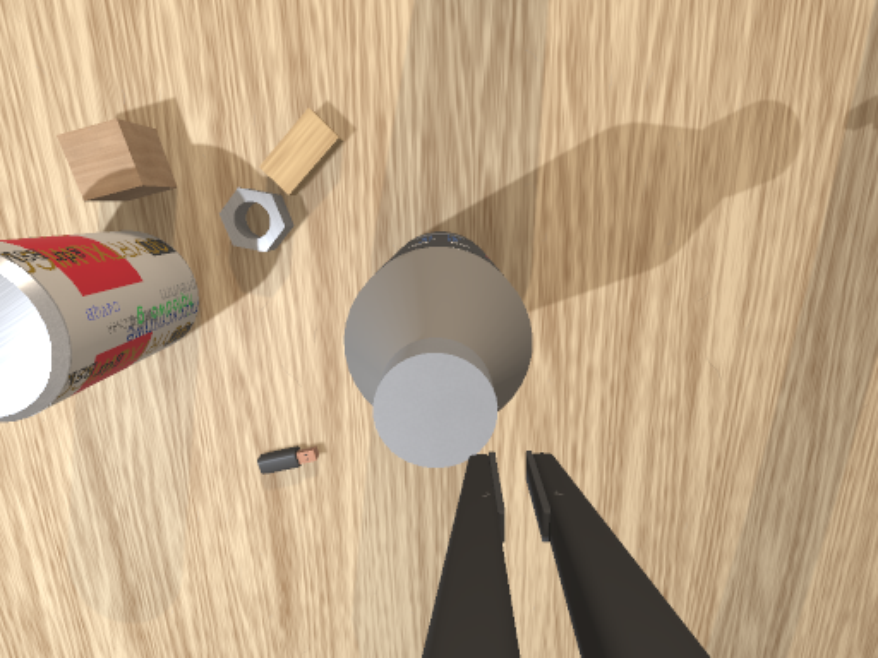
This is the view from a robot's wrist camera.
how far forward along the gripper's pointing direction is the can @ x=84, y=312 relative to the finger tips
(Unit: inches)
Close to 4.1in.
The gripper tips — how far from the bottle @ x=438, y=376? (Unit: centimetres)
My estimate: 2.7cm.
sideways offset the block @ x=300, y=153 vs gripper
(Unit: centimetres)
Close to 9.4cm left.
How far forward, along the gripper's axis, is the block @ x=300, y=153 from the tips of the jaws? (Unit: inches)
Looks like 7.3in.
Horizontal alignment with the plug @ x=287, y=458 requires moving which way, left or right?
Looks like left.
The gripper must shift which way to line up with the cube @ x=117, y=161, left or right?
left
